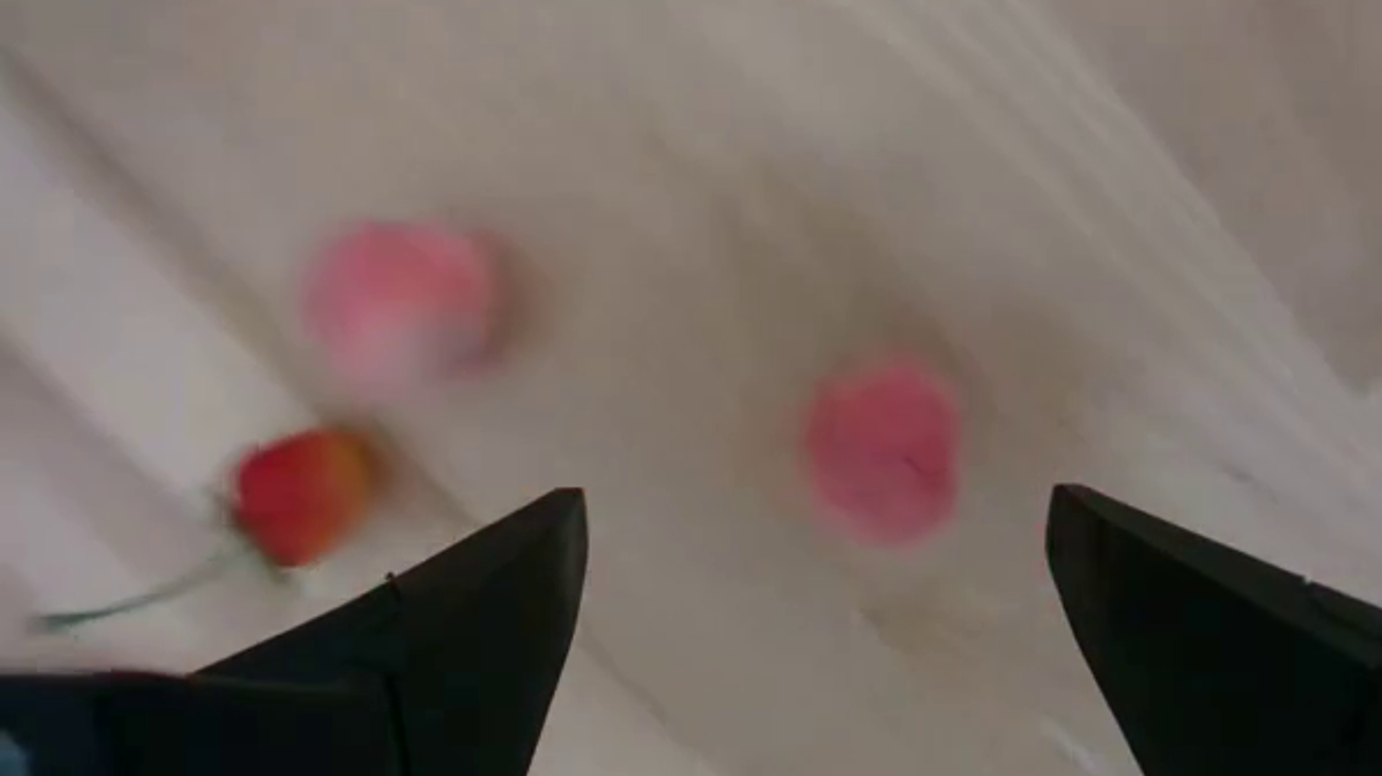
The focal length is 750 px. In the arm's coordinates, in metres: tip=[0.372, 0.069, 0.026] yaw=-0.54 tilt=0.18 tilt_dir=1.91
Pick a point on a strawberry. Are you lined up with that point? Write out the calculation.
Strawberry: pixel (303, 490)
Going straight down, the gripper lands at: (819, 491)
Offset right in the image ≈ -0.095 m
Offset up in the image ≈ -0.008 m
Image right, in the arm's axes = (cos(yaw), sin(yaw)) = (cos(-0.54), sin(-0.54)) = (0.858, -0.514)
Image up, in the arm's axes = (-sin(yaw), cos(yaw)) = (0.514, 0.858)
Move = offset right × image right + offset up × image up = -0.095 × (0.858, -0.514) + (-0.008) × (0.514, 0.858) = (-0.086, 0.042) m
Target = tip + move = (0.372, 0.069) + (-0.086, 0.042) = (0.286, 0.111) m
Distance to move = √((-0.086)² + 0.042²) = 0.096 m
Lined up (within 0.02 m)? 0.096 ≥ 0.02, so no
